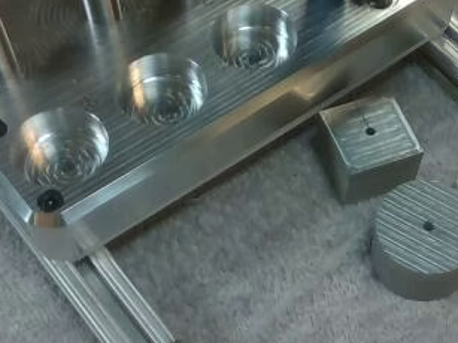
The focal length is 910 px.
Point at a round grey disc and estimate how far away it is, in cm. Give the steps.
Position in the image: (424, 237)
Opposite edges: (403, 298), (440, 187)
Apparent size = √((440 - 403)² + (298 - 187)²) = 117 px
Actual size ≈ 5.2 cm
Depth = focal length · actual size / apparent size = 910 · 5.2 / 117 = 40.4 cm
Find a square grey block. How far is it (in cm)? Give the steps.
Position in the image: (367, 146)
Opposite edges: (323, 165), (411, 127)
Apparent size = √((411 - 323)² + (165 - 127)²) = 96 px
Actual size ≈ 4.5 cm
Depth = focal length · actual size / apparent size = 910 · 4.5 / 96 = 42.7 cm
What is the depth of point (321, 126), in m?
0.427
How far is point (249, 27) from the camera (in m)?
0.420
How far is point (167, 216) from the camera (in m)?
0.423
